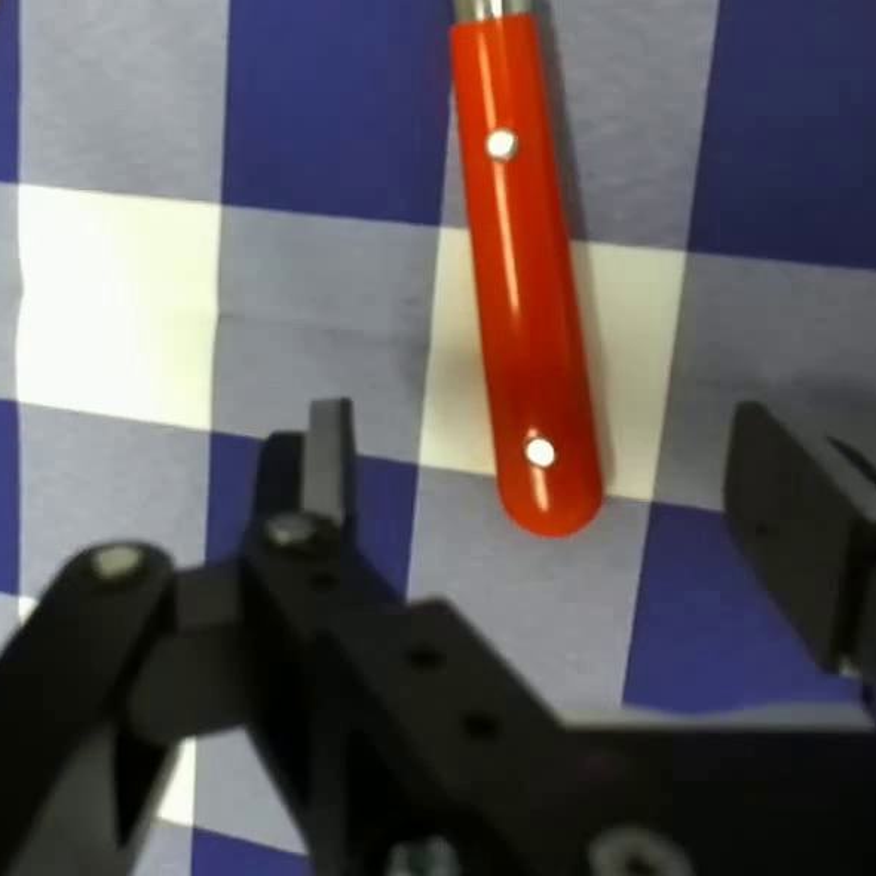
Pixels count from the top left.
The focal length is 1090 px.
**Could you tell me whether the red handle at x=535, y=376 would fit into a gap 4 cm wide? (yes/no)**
Yes

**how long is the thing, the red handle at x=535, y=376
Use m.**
0.086 m

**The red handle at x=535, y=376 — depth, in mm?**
179 mm

